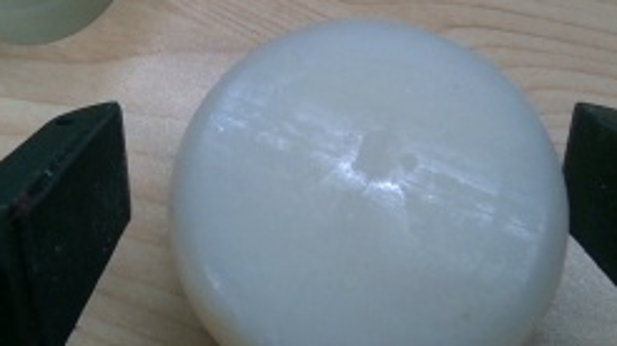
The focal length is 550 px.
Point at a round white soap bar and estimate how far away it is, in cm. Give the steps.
Position in the image: (369, 229)
Endpoints: (174, 215), (565, 215)
Apparent size = 565 - 174 = 391 px
Actual size ≈ 6.2 cm
Depth = focal length · actual size / apparent size = 550 · 6.2 / 391 = 8.7 cm
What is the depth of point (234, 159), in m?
0.086
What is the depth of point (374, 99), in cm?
9.0
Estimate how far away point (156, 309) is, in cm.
11.1
